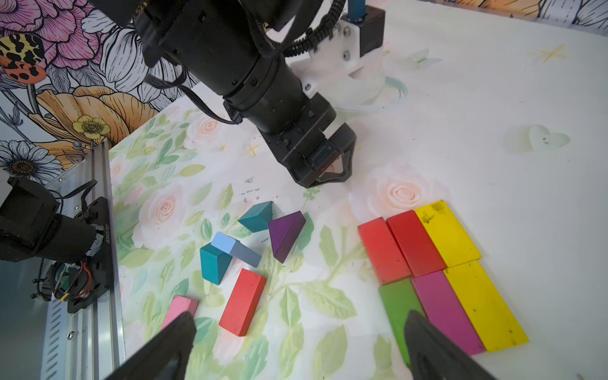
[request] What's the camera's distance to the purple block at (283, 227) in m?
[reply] Roughly 0.246 meters.
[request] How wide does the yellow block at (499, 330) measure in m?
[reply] Roughly 0.030 meters.
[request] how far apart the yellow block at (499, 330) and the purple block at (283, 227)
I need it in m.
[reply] Roughly 0.202 meters.
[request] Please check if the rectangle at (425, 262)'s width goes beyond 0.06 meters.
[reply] Nope.
